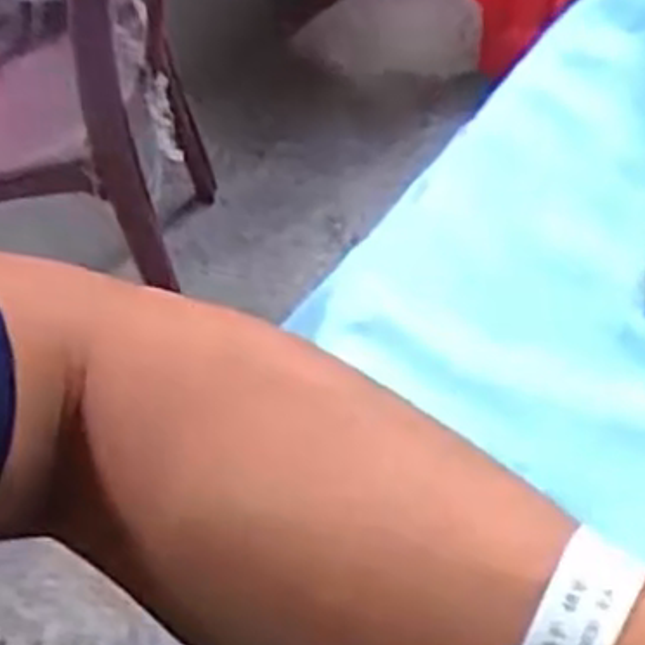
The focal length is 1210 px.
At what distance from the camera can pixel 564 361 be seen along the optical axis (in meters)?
0.434

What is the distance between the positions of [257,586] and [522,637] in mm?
77

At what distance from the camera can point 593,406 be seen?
42.2 cm

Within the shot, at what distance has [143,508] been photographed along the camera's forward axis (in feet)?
1.172

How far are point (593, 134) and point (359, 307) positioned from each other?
0.122 meters

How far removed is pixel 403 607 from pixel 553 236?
0.182 meters

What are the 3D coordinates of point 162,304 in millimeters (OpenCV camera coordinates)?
(-50, -6, 379)

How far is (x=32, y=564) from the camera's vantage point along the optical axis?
4.255ft

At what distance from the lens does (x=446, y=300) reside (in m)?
0.451

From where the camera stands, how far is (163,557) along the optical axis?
1.183 ft

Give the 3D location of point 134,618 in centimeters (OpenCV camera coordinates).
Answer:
(-19.2, 30.0, 127.8)

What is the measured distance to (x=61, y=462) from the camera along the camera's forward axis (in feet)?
1.221

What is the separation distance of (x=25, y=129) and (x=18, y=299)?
73.5 cm

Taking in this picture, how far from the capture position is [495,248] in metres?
0.458

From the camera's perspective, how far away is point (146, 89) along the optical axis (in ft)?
3.675

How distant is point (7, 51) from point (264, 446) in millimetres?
861

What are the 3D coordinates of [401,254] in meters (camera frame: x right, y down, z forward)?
(0.031, -0.027, 0.467)
